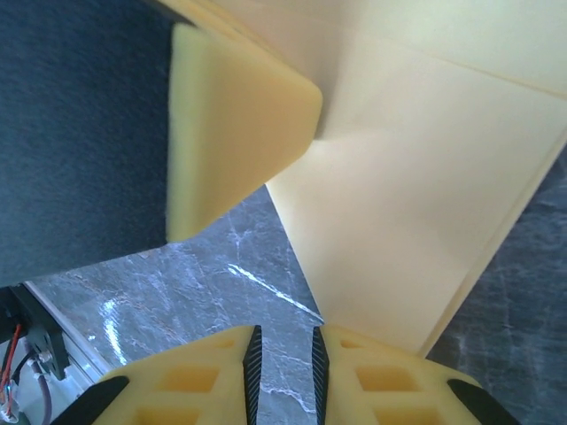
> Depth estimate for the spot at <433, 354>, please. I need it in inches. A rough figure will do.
Looks like 3 in.
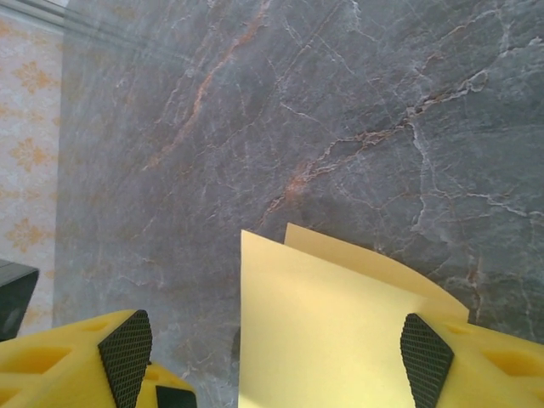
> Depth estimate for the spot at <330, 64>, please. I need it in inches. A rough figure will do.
Looks like 6 in.
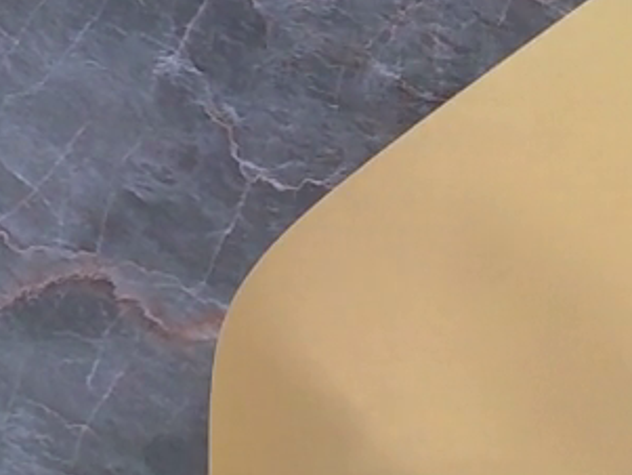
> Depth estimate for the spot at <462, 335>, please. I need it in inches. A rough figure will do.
Looks like 6 in.
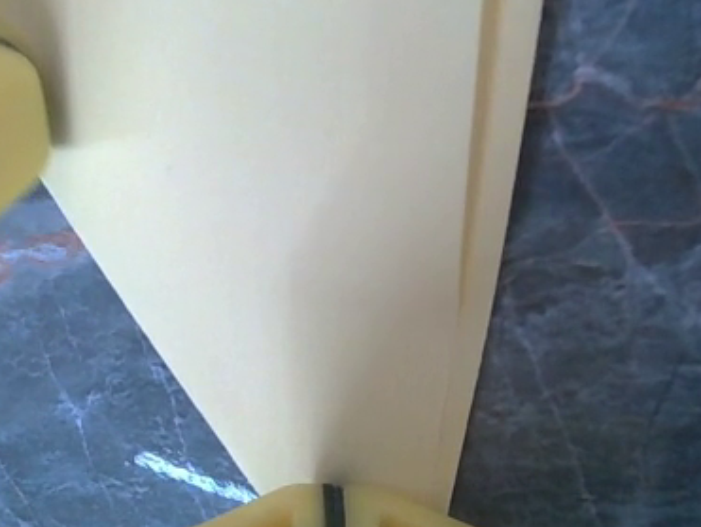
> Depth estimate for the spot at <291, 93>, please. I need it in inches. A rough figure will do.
Looks like 3 in.
